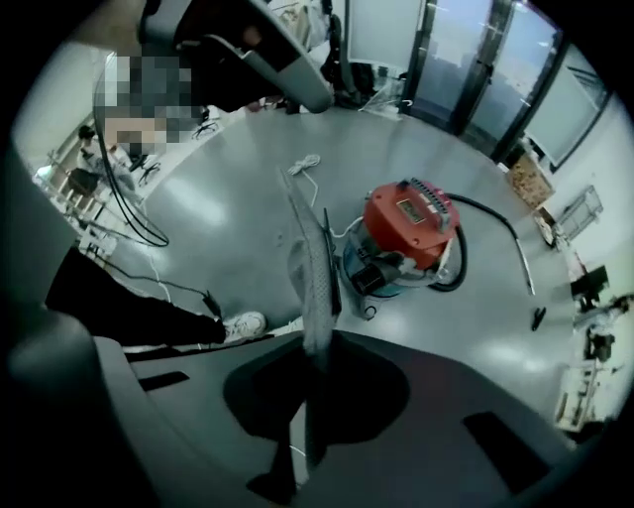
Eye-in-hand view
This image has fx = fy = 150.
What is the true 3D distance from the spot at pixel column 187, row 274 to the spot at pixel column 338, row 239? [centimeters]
92.9 cm

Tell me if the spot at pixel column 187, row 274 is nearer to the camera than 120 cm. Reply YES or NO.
YES

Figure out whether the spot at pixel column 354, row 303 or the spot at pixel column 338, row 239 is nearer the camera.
the spot at pixel column 354, row 303

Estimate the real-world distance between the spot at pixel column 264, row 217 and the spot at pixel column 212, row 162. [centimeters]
112.4 cm

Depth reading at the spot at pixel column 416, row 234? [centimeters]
25.8 cm

